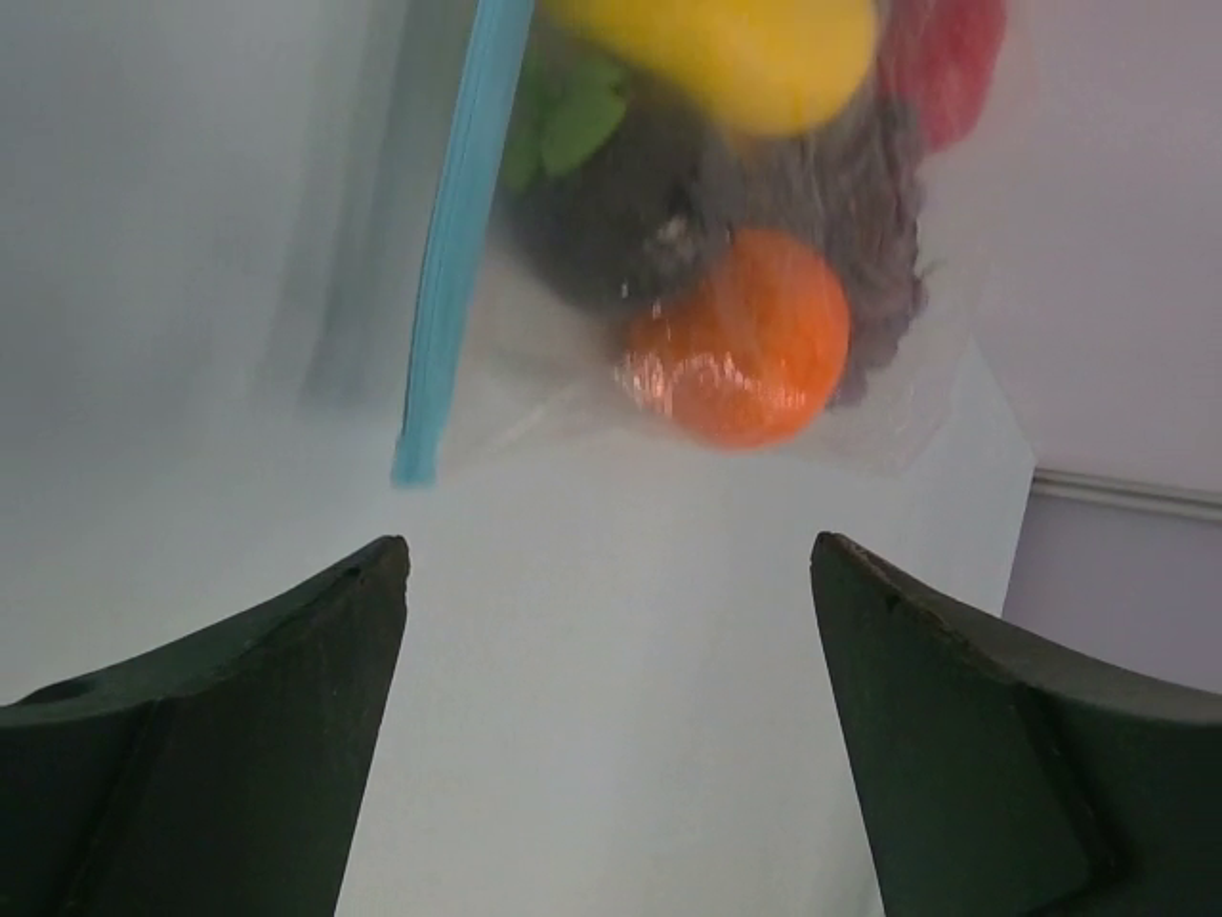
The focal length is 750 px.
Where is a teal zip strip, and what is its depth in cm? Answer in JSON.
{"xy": [440, 314], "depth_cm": 18.4}
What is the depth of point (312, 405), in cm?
17.6
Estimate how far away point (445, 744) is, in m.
0.226
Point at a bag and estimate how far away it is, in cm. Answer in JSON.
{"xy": [722, 243], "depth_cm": 23.1}
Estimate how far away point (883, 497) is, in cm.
47.6
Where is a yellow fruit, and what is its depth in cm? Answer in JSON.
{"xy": [774, 67], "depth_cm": 21.6}
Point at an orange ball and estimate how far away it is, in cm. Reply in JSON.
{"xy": [739, 362], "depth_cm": 23.9}
